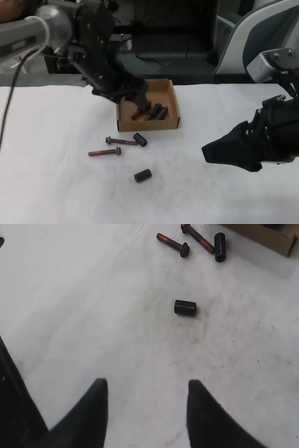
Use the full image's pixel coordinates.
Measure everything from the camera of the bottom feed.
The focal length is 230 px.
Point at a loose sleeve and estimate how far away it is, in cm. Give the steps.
Location: (185, 308)
Endpoints: (174, 306), (196, 310)
Size in pixels = √((196 - 174)² + (310 - 306)²) = 22 px
True size ≈ 3.0 cm
Depth = focal length × true size / size in pixels = 230 × 3.0 / 22 = 31.4 cm
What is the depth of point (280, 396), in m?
0.248
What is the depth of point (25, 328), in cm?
42.9
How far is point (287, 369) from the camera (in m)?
0.256
